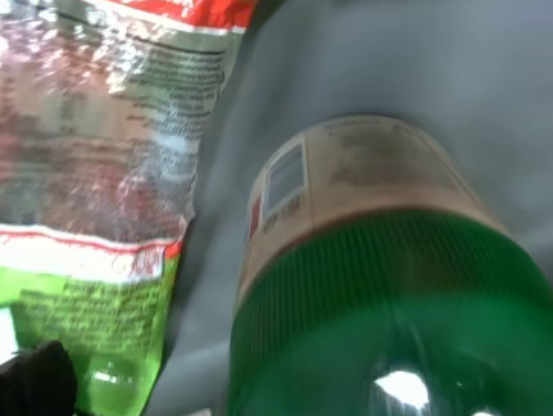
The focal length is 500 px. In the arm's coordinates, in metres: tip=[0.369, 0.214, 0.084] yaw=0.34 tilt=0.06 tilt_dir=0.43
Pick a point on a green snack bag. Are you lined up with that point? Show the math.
Green snack bag: at (42, 29)
Spot straight below the gripper: (313, 203)
Error right in the picture ≈ -0.053 m
Error up in the picture ≈ 0.058 m
Picture right, in the arm's axes = (cos(yaw), sin(yaw)) = (cos(0.34), sin(0.34)) = (0.943, 0.333)
Picture up, in the arm's axes = (-sin(yaw), cos(yaw)) = (-0.333, 0.943)
Move = error right * picture right + error up * picture up = -0.053 * (0.943, 0.333) + 0.058 * (-0.333, 0.943) = (-0.069, 0.037) m
New position = tip + move = (0.369, 0.214) + (-0.069, 0.037) = (0.300, 0.251) m
Length of the move = sqrt((-0.069)^2 + 0.037^2) = 0.078 m
Lined up (within 0.02 m)? 0.078 >= 0.02, so no
